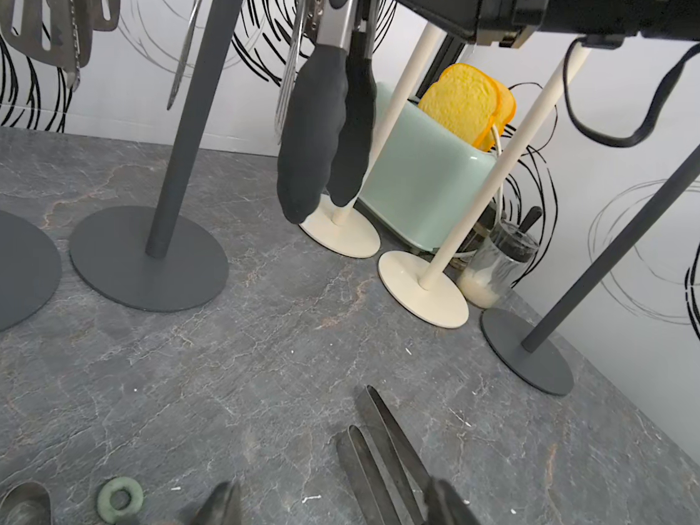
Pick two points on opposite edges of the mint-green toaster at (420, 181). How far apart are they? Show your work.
Actual span ≈ 15.2 cm
Edges: (391, 229), (451, 133)
Apparent span = √((451 − 391)² + (229 − 133)²) = 113 px
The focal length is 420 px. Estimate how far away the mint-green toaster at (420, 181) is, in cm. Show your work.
Depth = focal length × actual span / apparent span = 420 × 15.2 / 113 = 56.5 cm
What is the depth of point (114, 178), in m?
0.47
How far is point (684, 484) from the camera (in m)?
0.51
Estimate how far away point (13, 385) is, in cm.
26.4
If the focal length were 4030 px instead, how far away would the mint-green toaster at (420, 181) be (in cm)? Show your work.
Depth = focal length × actual span / apparent span = 4030 × 15.2 / 113 = 542.1 cm
